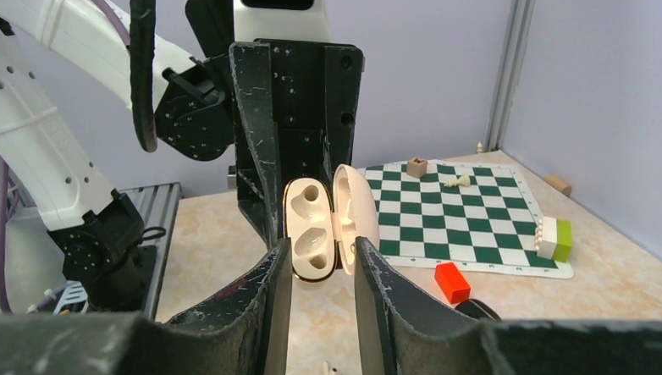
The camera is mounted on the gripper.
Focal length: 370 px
Seen from the camera, of the spot at pixel 515,68 and the spot at pixel 613,205 the further one is the spot at pixel 515,68.
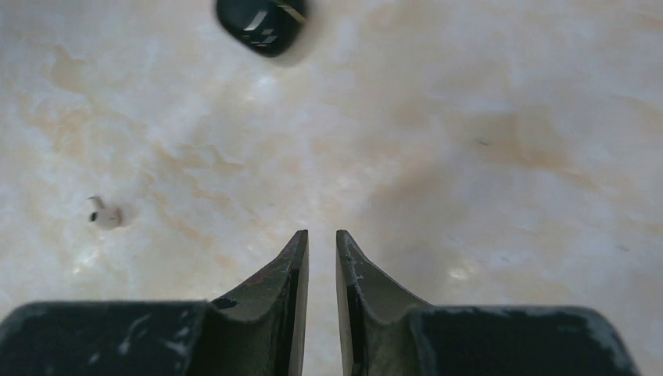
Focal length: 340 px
Seen from the camera, of the spot at pixel 154,86 and the spot at pixel 394,204 the further one is the spot at pixel 154,86.
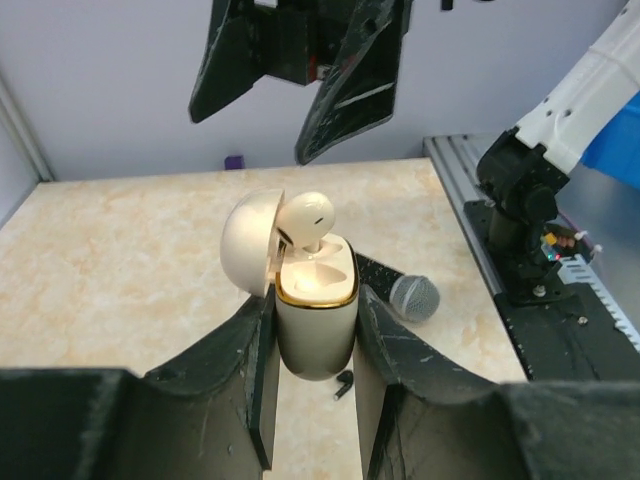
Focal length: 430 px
Seen from the camera, of the spot at pixel 328,44 and the spot at pixel 40,170 the further one is the spot at pixel 40,170.
